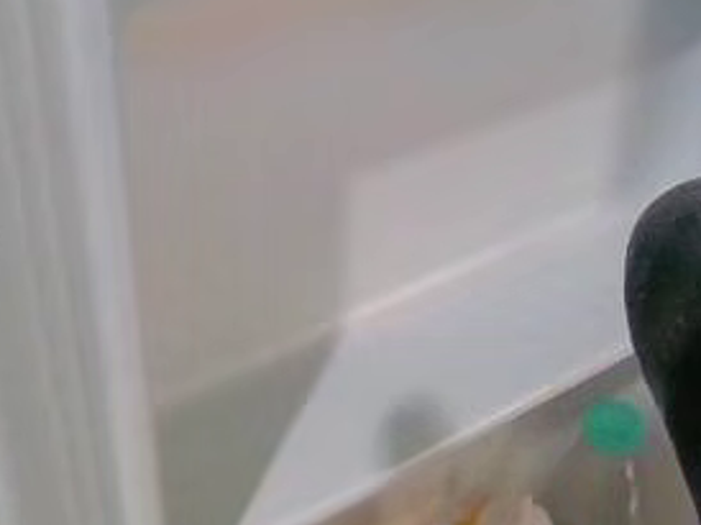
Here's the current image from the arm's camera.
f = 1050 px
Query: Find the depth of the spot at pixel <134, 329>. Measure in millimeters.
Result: 252 millimeters
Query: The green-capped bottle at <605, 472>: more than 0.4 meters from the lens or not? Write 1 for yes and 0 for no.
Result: 1
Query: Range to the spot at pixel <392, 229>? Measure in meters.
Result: 0.408 meters
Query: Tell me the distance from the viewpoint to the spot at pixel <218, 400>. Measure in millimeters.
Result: 384 millimeters
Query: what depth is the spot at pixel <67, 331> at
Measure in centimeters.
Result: 27.0 centimeters
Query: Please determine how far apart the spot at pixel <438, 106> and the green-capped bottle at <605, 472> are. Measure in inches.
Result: 11.1 inches
